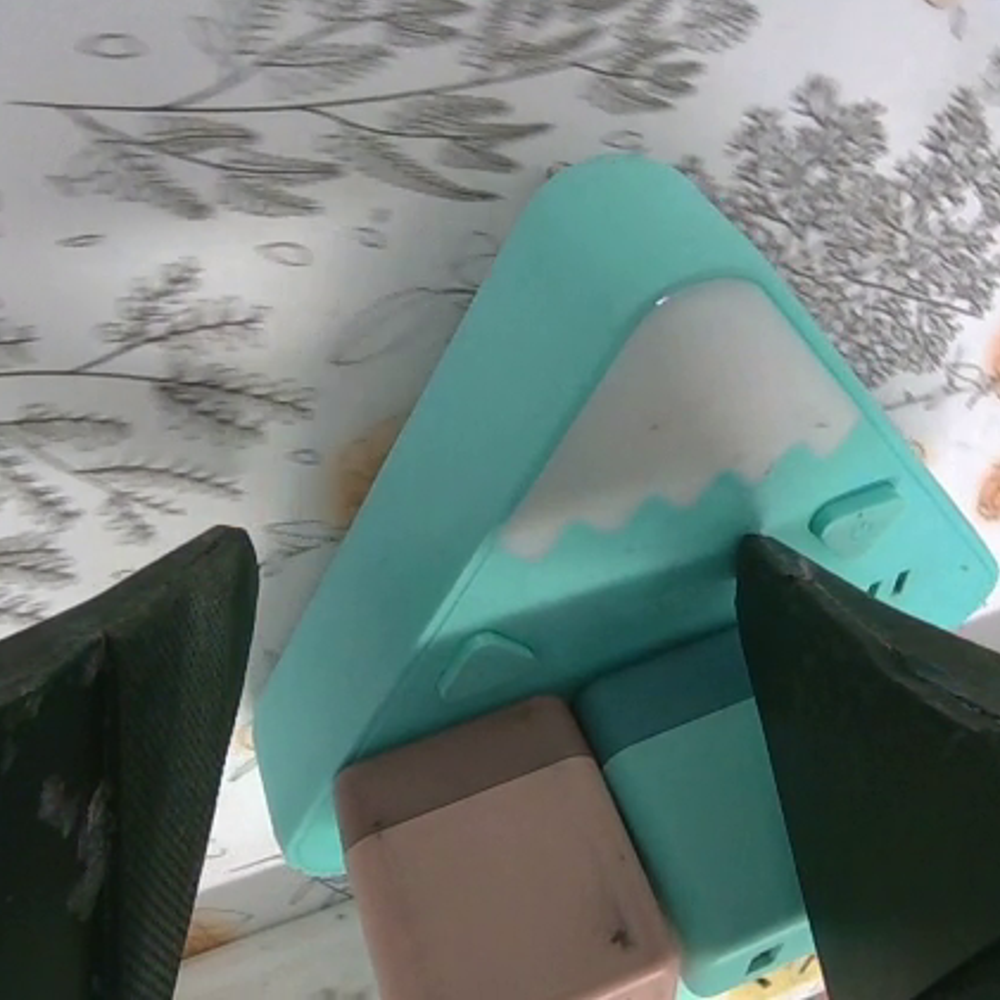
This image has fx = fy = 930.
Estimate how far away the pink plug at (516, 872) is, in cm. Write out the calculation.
Real span: about 3.9 cm
Opposite edges: (361, 915), (629, 841)
Span in the image = sqrt((629 - 361)^2 + (915 - 841)^2) = 278 px
Depth = focal length * real span / span in the image = 930 * 3.9 / 278 = 13.0 cm
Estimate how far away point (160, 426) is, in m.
0.15
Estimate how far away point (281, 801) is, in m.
0.16
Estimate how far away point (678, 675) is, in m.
0.15
